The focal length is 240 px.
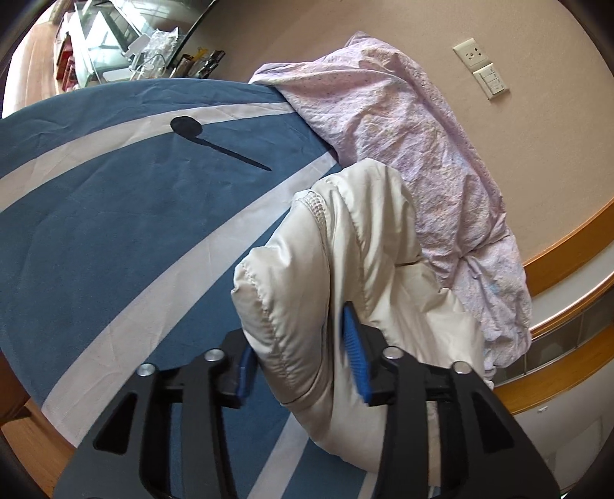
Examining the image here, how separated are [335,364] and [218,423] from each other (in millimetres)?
67

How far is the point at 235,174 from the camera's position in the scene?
0.696 feet

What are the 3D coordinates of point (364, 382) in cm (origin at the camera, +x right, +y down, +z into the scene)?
(1.9, 4.4, 6.9)

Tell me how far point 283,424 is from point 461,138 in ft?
1.917

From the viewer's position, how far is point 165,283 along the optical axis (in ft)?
0.411

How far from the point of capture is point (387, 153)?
15.50 inches

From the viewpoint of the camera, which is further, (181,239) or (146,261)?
(181,239)

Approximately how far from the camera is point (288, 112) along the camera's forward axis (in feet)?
1.241

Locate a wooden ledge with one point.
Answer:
[568,261]

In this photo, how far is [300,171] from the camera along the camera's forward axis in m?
0.307

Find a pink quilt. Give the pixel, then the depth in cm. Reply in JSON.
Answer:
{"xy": [415, 146], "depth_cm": 39.5}

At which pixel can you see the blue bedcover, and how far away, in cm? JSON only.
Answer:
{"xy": [115, 230], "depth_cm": 11.1}

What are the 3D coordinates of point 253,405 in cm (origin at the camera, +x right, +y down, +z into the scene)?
(-3.5, 10.2, 12.9)

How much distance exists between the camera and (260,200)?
223 mm

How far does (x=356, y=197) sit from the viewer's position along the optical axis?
0.139 metres

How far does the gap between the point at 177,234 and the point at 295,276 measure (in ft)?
0.335

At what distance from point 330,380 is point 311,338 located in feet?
0.096

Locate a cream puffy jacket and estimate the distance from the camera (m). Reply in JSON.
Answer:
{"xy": [345, 268], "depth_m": 0.116}

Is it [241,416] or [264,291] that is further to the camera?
[241,416]

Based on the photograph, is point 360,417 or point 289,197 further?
point 289,197

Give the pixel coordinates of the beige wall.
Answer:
(537, 153)

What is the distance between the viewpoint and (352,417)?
0.097m
